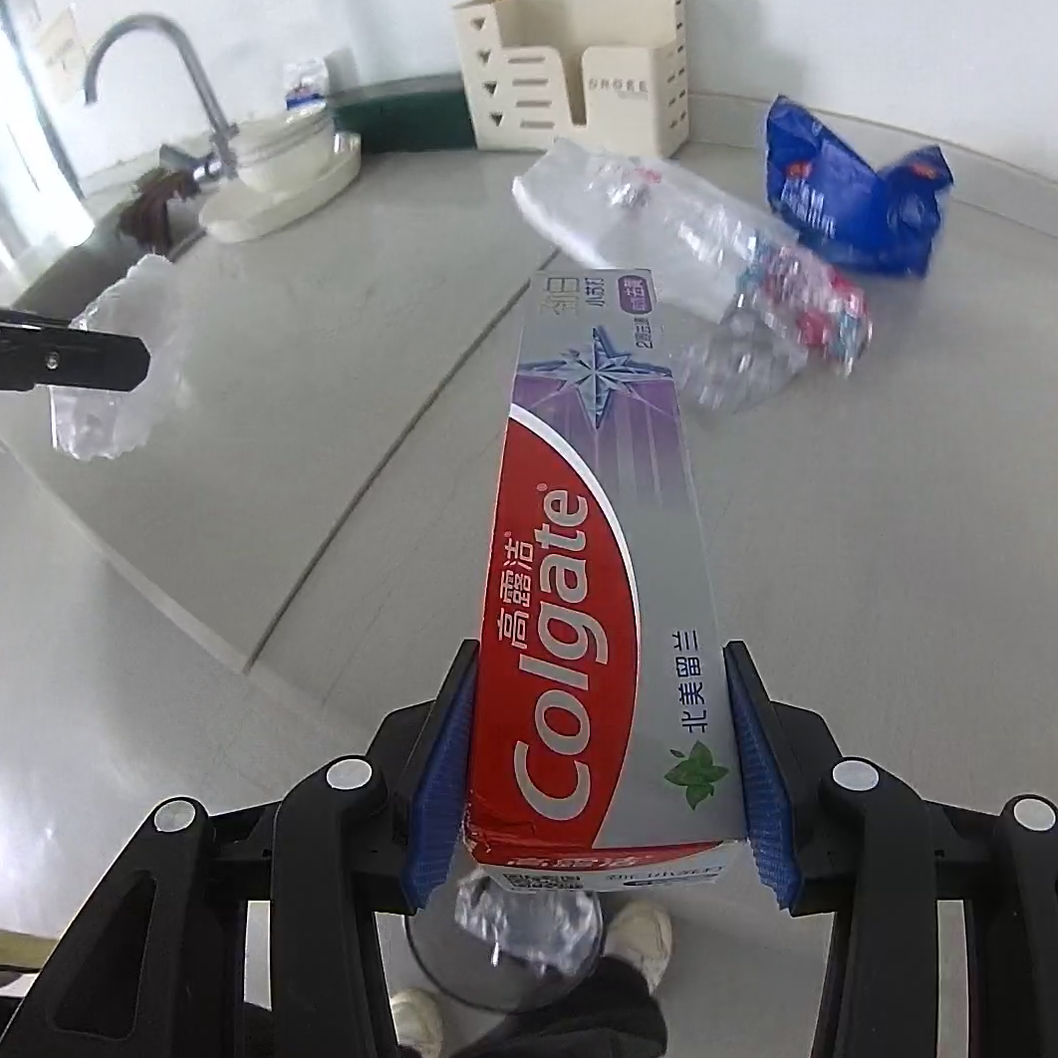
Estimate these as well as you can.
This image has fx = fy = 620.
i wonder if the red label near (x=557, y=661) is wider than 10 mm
yes
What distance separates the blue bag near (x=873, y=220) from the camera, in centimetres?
30.9 cm
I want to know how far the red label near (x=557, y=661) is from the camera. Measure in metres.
0.106 m
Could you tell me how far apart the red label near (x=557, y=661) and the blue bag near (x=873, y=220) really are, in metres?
0.329 m
